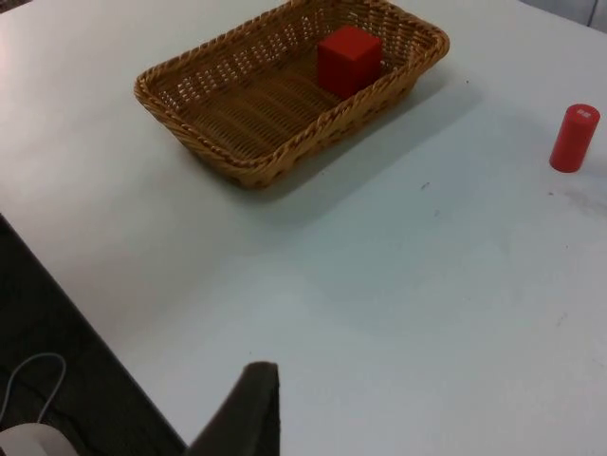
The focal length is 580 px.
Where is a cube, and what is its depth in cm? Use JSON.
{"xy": [349, 60], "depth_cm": 58.1}
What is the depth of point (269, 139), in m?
0.589
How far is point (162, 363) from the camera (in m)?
0.442
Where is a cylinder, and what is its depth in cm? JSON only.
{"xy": [575, 139], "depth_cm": 52.1}
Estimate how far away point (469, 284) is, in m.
0.473
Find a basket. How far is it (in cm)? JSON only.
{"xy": [323, 123], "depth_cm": 53.2}
